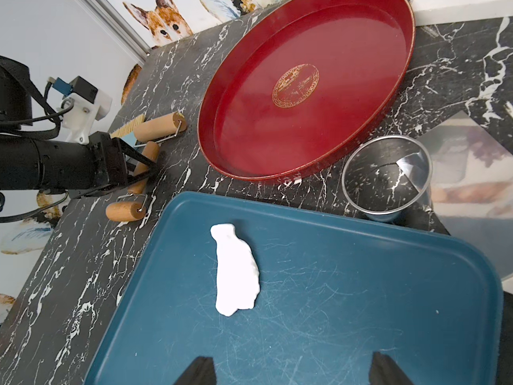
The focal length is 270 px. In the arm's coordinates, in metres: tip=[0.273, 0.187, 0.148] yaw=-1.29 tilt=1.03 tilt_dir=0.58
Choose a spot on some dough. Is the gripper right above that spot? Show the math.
Dough: at (237, 266)
Spot straight below the gripper: (371, 370)
Offset right in the image ≈ -0.122 m
Offset up in the image ≈ 0.088 m
Image right, in the arm's axes = (cos(yaw), sin(yaw)) = (cos(-1.29), sin(-1.29)) = (0.277, -0.961)
Image up, in the arm's axes = (-sin(yaw), cos(yaw)) = (0.961, 0.277)
Move = offset right × image right + offset up × image up = -0.122 × (0.277, -0.961) + 0.088 × (0.961, 0.277) = (0.051, 0.142) m
Target = tip + move = (0.273, 0.187) + (0.051, 0.142) = (0.324, 0.329) m
Length of the move = √(0.051² + 0.142²) = 0.151 m
Lined up (within 0.02 m)? 0.151 ≥ 0.02, so no
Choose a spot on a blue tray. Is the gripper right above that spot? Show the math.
Blue tray: at (366, 285)
Spot straight below the gripper: (371, 370)
Offset right in the image ≈ 0.004 m
Offset up in the image ≈ 0.058 m
Image right, in the arm's axes = (cos(yaw), sin(yaw)) = (cos(-1.29), sin(-1.29)) = (0.277, -0.961)
Image up, in the arm's axes = (-sin(yaw), cos(yaw)) = (0.961, 0.277)
Move = offset right × image right + offset up × image up = 0.004 × (0.277, -0.961) + 0.058 × (0.961, 0.277) = (0.057, 0.012) m
Target = tip + move = (0.273, 0.187) + (0.057, 0.012) = (0.330, 0.199) m
Length of the move = √(0.057² + 0.012²) = 0.058 m
Lined up (within 0.02 m)? 0.058 ≥ 0.02, so no
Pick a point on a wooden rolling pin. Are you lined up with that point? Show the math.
Wooden rolling pin: at (123, 211)
Spot straight below the gripper: (371, 370)
Offset right in the image ≈ -0.344 m
Offset up in the image ≈ 0.199 m
Image right, in the arm's axes = (cos(yaw), sin(yaw)) = (cos(-1.29), sin(-1.29)) = (0.277, -0.961)
Image up, in the arm's axes = (-sin(yaw), cos(yaw)) = (0.961, 0.277)
Move = offset right × image right + offset up × image up = -0.344 × (0.277, -0.961) + 0.199 × (0.961, 0.277) = (0.096, 0.386) m
Target = tip + move = (0.273, 0.187) + (0.096, 0.386) = (0.369, 0.573) m
Length of the move = √(0.096² + 0.386²) = 0.398 m
Lined up (within 0.02 m)? 0.398 ≥ 0.02, so no
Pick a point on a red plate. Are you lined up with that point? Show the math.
Red plate: at (302, 89)
Spot straight below the gripper: (371, 370)
Offset right in the image ≈ -0.048 m
Offset up in the image ≈ 0.310 m
Image right, in the arm's axes = (cos(yaw), sin(yaw)) = (cos(-1.29), sin(-1.29)) = (0.277, -0.961)
Image up, in the arm's axes = (-sin(yaw), cos(yaw)) = (0.961, 0.277)
Move = offset right × image right + offset up × image up = -0.048 × (0.277, -0.961) + 0.310 × (0.961, 0.277) = (0.285, 0.132) m
Target = tip + move = (0.273, 0.187) + (0.285, 0.132) = (0.558, 0.319) m
Length of the move = √(0.285² + 0.132²) = 0.314 m
Lined up (within 0.02 m)? 0.314 ≥ 0.02, so no
